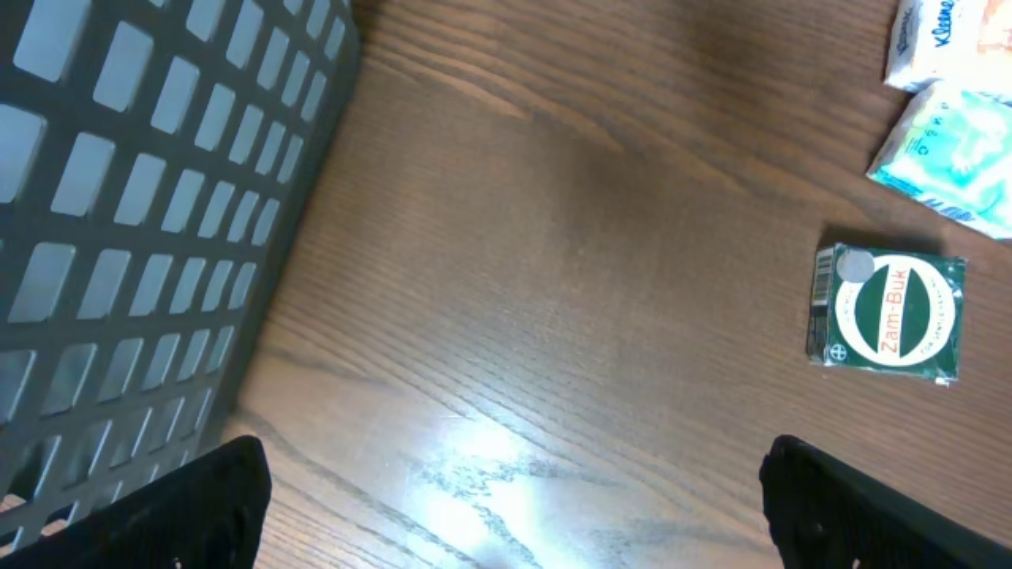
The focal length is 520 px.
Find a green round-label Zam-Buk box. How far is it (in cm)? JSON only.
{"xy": [887, 293], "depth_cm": 25.7}
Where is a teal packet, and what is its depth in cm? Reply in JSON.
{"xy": [943, 160], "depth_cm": 25.3}
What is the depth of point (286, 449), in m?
0.318
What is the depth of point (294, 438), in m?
0.318
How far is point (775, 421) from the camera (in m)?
0.283
